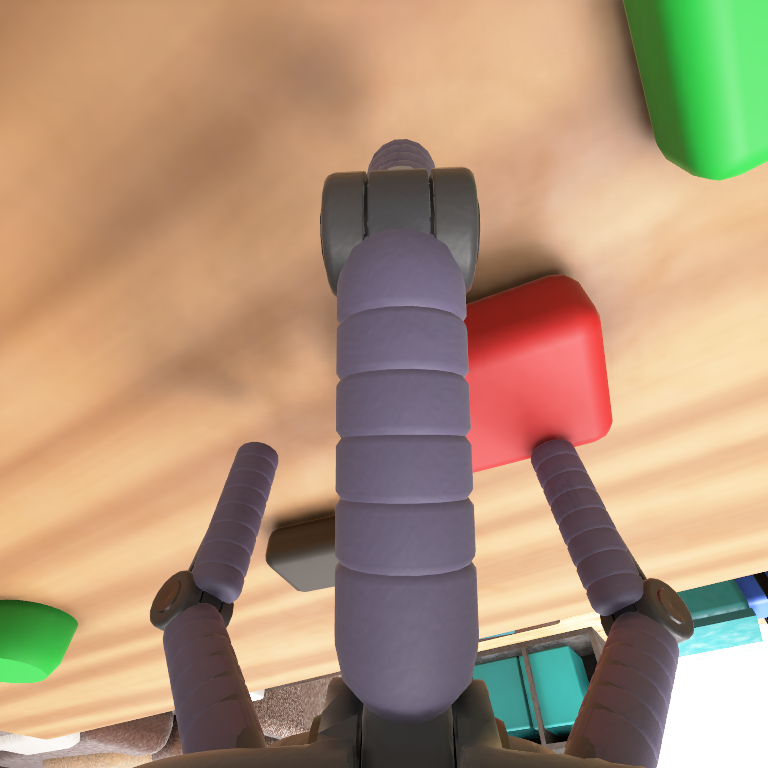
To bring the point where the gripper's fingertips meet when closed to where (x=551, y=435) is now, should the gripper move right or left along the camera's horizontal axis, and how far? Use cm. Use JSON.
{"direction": "right", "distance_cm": 4.5}

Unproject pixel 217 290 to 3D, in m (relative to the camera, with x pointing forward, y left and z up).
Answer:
(0.137, 0.050, 0.028)

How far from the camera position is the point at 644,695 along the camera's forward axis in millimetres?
87

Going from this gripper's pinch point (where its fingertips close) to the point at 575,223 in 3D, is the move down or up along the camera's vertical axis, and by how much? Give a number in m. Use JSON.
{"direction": "up", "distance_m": 0.044}

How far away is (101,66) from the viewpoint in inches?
3.95

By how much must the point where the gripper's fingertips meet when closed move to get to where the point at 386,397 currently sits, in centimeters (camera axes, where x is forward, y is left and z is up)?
(-9.2, 0.6, -0.1)

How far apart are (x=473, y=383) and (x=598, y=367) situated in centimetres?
3.4

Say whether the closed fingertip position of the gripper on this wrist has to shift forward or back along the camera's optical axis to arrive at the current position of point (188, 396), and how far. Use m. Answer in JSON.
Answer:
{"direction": "forward", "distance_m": 0.033}

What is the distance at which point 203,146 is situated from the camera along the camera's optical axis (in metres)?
0.111

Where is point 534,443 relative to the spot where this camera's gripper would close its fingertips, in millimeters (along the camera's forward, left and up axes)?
(10, -41, -19)

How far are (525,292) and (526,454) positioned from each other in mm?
52

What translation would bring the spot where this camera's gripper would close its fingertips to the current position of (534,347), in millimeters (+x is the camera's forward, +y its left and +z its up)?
(-14, -33, 9)

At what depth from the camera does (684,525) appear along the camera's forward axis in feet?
0.745

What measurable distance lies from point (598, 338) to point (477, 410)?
37mm

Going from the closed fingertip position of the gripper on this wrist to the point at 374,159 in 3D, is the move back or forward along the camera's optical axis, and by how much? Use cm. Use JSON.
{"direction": "back", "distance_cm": 4.7}

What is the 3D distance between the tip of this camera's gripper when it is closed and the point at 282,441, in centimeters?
7.3

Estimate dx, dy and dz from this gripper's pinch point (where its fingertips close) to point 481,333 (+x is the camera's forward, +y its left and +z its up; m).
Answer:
(-0.010, -0.020, 0.014)

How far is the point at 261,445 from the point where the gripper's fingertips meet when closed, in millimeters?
53

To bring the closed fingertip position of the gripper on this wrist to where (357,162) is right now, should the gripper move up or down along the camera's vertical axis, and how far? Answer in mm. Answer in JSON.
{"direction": "up", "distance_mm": 55}

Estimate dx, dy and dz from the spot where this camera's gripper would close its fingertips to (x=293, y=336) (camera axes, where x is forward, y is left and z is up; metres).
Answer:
(0.016, 0.036, 0.015)
